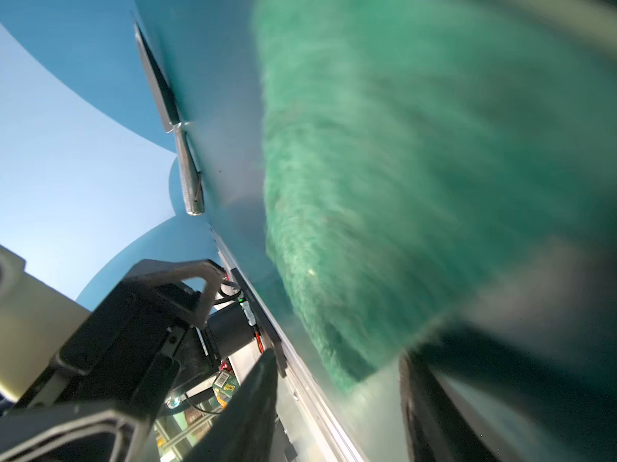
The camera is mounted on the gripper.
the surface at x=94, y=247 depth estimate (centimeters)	58.5
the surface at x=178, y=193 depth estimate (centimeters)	61.4
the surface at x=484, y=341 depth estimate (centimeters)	6.3
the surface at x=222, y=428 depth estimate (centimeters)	6.7
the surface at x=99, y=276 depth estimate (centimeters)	61.4
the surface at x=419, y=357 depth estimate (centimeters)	8.5
